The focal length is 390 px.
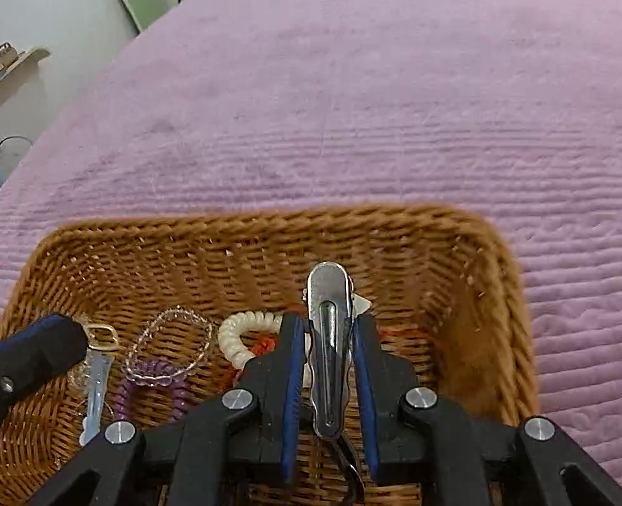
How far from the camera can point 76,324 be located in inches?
5.11

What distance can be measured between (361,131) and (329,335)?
0.238 meters

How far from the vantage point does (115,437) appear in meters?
0.066

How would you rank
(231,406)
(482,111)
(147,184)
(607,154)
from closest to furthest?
(231,406), (607,154), (482,111), (147,184)

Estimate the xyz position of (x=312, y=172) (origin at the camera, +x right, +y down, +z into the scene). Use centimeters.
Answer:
(0.1, -6.3, 29.9)

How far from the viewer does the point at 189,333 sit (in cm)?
22.0

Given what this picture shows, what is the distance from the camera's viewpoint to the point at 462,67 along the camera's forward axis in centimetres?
35.5

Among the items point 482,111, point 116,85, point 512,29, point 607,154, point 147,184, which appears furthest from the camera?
point 116,85

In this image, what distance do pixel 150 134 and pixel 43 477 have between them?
35.9 centimetres

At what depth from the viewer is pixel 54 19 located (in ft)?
4.464

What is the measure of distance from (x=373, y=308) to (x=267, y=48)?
1.377 feet

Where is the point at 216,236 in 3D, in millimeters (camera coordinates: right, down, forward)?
(-50, -8, 200)

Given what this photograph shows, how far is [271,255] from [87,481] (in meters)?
0.150

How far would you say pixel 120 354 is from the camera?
0.221 metres

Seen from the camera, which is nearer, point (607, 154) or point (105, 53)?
point (607, 154)

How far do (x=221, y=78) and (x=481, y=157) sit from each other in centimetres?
33.2

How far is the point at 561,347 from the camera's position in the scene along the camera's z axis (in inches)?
6.97

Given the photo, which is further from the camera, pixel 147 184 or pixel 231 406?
pixel 147 184

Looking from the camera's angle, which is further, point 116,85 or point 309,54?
point 116,85

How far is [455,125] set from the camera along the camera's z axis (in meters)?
0.300

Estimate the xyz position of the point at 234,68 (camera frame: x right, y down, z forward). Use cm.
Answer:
(-10.1, -23.6, 45.2)

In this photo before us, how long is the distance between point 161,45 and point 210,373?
2.122 ft

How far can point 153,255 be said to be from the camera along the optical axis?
217 mm
